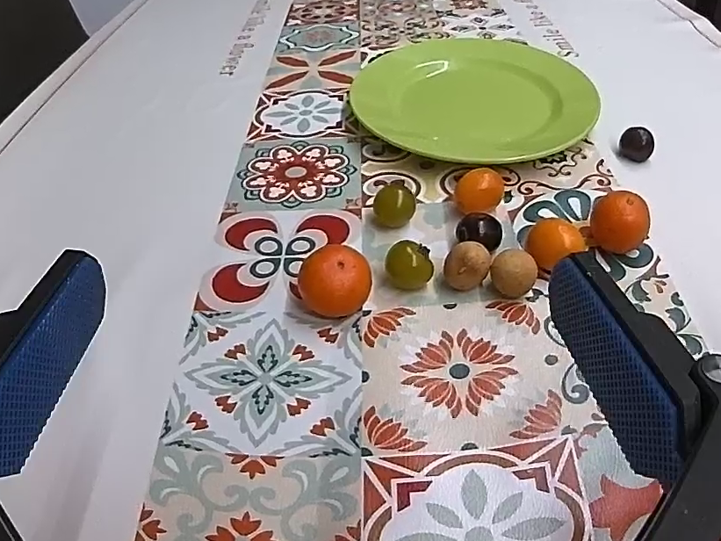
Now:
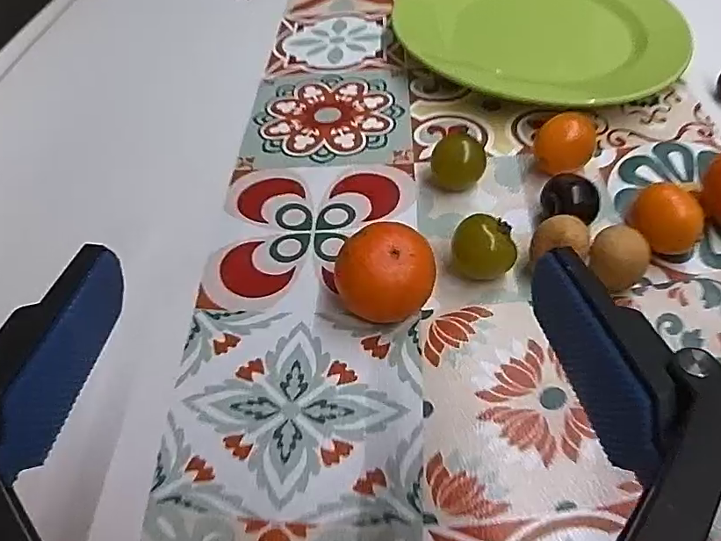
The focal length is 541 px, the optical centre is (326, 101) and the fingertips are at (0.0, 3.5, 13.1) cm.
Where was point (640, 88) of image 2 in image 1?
[549, 147]
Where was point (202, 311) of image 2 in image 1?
[199, 312]
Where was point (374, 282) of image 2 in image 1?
[325, 285]
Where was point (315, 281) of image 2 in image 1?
[284, 291]
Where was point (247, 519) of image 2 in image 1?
[232, 454]
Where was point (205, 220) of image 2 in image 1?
[200, 248]
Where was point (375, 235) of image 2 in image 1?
[327, 252]
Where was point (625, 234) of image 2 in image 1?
[517, 255]
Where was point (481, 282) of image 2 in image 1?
[408, 291]
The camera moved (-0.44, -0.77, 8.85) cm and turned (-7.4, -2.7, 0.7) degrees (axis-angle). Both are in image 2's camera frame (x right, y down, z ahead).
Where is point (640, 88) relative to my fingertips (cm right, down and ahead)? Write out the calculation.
Same point in image 1: (549, 147)
Lens distortion: too large to triangulate
Depth ≈ 27.7 cm
Right of the camera ≈ 18.3 cm
Down from the camera ≈ -0.8 cm
From the fingertips = (right, down, depth) - fingertips = (18.3, -0.8, 27.7) - (0.0, 3.5, 13.1) = (18.3, -4.3, 14.6) cm
If I closed now, would that point be between the fingertips? no
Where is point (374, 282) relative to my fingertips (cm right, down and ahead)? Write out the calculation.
Same point in image 1: (325, 285)
Lens distortion: small
With the camera's turn undone = (325, 285) rotated by (7.4, 2.7, -0.7) degrees = (352, 210)
Parallax in y = 210 - 282 = -72 px
Pixels from centre = 210 - 101 = 109 px
Depth = (focal length · move down - pixels from centre · move ahead) / parallax = (541 · (-0.77) - 109 · 8.85) / (-72) = (-416.57 - 964.65) / (-72) = -1381.22 / (-72) = 19.2 cm
Right of the camera ≈ 1.8 cm
Down from the camera ≈ 6.7 cm
From the fingertips = (right, down, depth) - fingertips = (1.8, 6.7, 19.2) - (0.0, 3.5, 13.1) = (1.8, 3.2, 6.1) cm
If I closed now, would that point be between the fingertips? no
